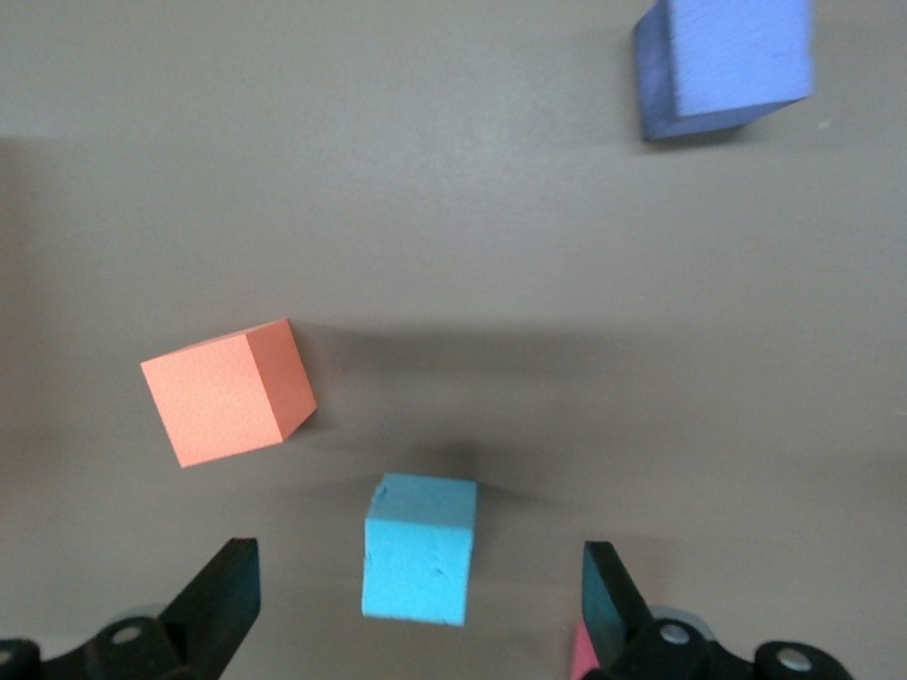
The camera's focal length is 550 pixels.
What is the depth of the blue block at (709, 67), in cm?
25.3
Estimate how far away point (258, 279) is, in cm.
33.2
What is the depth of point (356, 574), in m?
0.37
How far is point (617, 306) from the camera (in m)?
0.33
